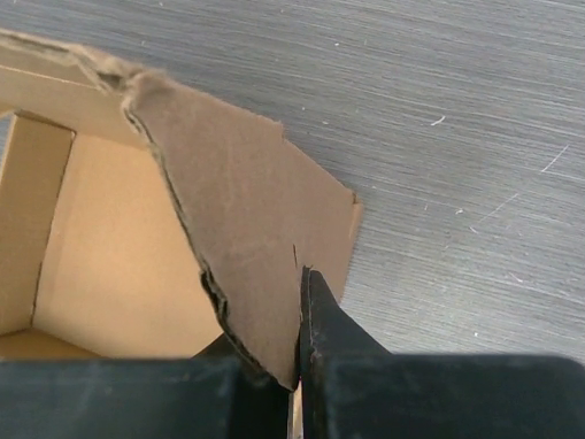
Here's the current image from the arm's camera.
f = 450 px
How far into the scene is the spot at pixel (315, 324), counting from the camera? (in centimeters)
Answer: 9 cm.
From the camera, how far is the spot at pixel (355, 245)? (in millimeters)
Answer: 359 mm.
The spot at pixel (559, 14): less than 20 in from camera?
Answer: Yes.
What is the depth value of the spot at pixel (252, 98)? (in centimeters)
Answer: 37 cm.
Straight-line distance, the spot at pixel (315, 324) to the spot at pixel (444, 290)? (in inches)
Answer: 11 in.
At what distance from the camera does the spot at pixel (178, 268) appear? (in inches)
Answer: 14 in.
